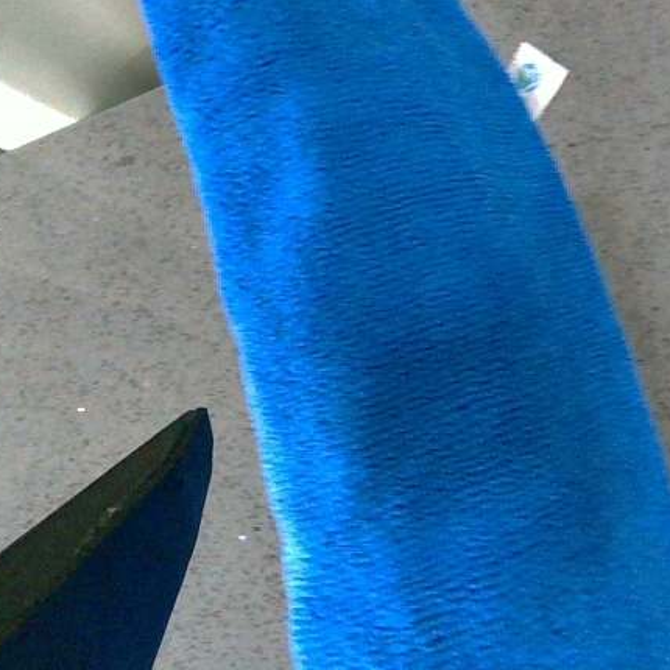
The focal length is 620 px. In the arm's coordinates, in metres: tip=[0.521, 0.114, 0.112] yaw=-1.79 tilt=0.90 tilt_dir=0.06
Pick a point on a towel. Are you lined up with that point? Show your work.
Towel: pixel (416, 342)
Going straight down, the gripper lands at: (493, 456)
Offset right in the picture: about -0.015 m
Offset up in the picture: about 0.025 m
Picture right, in the arm's axes = (cos(yaw), sin(yaw)) = (cos(-1.79), sin(-1.79)) = (-0.217, -0.976)
Picture up, in the arm's axes = (-sin(yaw), cos(yaw)) = (0.976, -0.217)
Move = offset right * picture right + offset up * picture up = -0.015 * (-0.217, -0.976) + 0.025 * (0.976, -0.217) = (0.028, 0.009) m
Goal = tip + move = (0.521, 0.114) + (0.028, 0.009) = (0.549, 0.123) m
Length of the move = sqrt(0.028^2 + 0.009^2) = 0.029 m
Lined up (within 0.02 m)? 0.029 >= 0.02, so no
